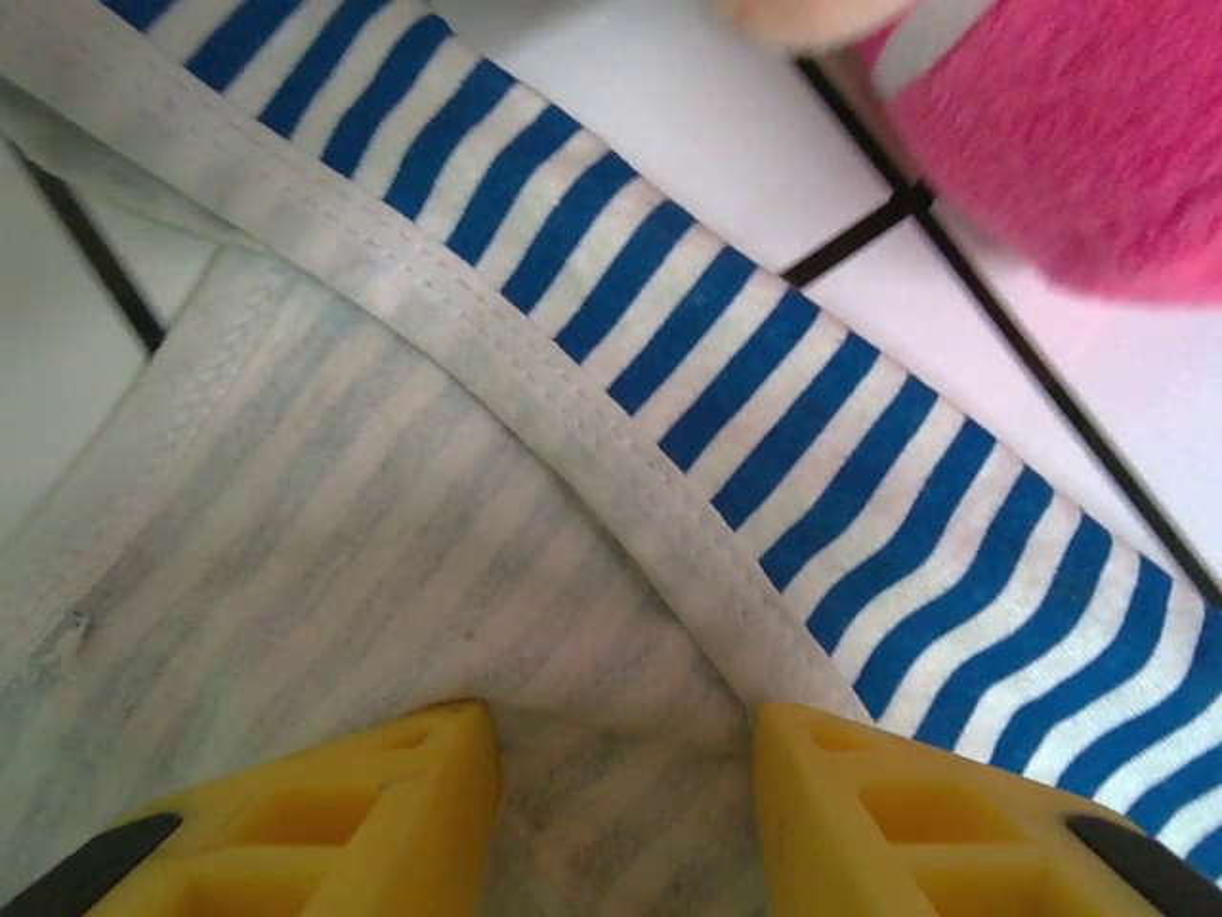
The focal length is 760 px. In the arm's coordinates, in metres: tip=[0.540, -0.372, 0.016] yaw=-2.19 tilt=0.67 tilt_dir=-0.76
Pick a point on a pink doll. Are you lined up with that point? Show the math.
Pink doll: pixel (1079, 134)
Where the gripper would land if lowered vertically: (617, 736)
Error right in the image ≈ 0.043 m
Error up in the image ≈ 0.062 m
Image right, in the arm's axes = (cos(yaw), sin(yaw)) = (cos(-2.19), sin(-2.19)) = (-0.580, -0.814)
Image up, in the arm's axes = (-sin(yaw), cos(yaw)) = (0.814, -0.580)
Move = error right × image right + error up × image up = 0.043 × (-0.580, -0.814) + 0.062 × (0.814, -0.580) = (0.026, -0.071) m
Goal = tip + move = (0.540, -0.372) + (0.026, -0.071) = (0.566, -0.443) m
Distance to move = √(0.026² + (-0.071)²) = 0.076 m
Lined up (within 0.02 m)? 0.076 ≥ 0.02, so no
